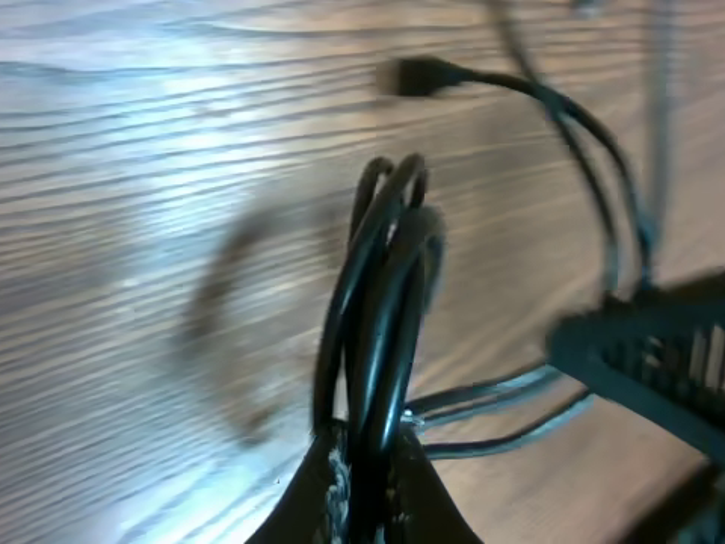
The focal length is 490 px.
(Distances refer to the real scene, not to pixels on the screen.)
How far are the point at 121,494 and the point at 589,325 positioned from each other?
180mm

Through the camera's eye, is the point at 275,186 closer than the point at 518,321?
Yes

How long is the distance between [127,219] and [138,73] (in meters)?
0.052

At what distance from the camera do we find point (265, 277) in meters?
0.204

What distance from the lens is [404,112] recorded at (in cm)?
22.6

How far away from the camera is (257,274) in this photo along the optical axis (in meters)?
0.202

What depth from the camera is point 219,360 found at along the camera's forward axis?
19.9cm

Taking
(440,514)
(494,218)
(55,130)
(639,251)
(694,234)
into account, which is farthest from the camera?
(694,234)

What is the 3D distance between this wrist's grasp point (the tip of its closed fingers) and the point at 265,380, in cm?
12.2

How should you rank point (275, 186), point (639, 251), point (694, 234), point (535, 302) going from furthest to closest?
point (694, 234) > point (639, 251) > point (535, 302) > point (275, 186)

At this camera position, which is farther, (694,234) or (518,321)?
(694,234)

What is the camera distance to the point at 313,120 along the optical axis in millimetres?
206

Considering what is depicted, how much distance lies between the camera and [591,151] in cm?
29.0

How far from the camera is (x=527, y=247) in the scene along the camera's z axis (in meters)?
0.273

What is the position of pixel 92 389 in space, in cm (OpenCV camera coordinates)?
(-9.7, 4.2, 17.8)

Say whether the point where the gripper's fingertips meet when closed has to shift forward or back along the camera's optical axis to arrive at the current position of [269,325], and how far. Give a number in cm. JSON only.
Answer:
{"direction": "forward", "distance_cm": 11.2}

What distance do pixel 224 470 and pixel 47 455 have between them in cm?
6.4

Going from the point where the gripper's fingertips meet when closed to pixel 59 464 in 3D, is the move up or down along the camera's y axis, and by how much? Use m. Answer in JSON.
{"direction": "down", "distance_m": 0.035}

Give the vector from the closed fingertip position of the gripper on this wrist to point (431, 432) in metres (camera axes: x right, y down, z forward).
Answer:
(0.034, 0.050, 0.161)

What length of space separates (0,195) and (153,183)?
4.6cm

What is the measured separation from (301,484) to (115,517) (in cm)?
15.9

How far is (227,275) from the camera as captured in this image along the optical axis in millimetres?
197

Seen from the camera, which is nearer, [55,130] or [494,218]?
[55,130]

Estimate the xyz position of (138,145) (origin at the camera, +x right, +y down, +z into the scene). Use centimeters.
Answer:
(-8.0, -4.5, 17.7)

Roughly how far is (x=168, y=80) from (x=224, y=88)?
20 mm

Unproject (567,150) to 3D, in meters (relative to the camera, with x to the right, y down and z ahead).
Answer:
(0.119, -0.070, 0.280)

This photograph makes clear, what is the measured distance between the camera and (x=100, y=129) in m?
0.170
